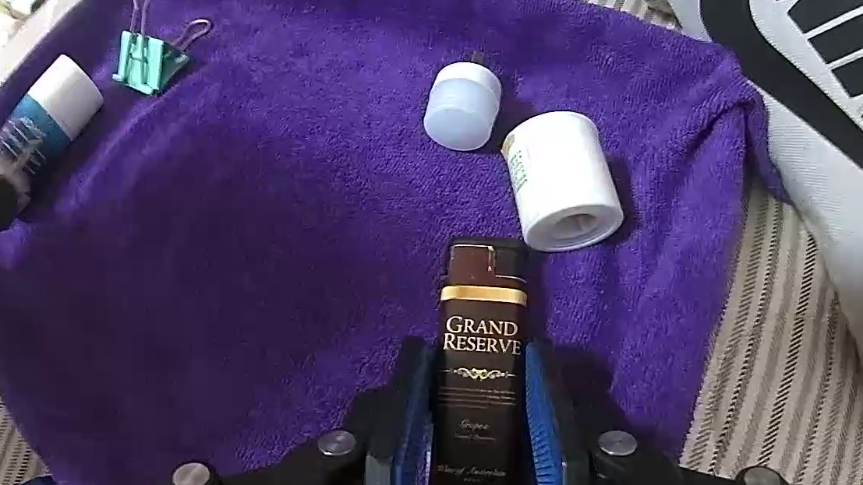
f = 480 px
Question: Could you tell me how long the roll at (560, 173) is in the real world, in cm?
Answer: 4.0 cm

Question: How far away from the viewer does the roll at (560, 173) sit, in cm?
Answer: 12.4 cm

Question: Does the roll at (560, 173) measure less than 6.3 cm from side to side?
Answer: yes

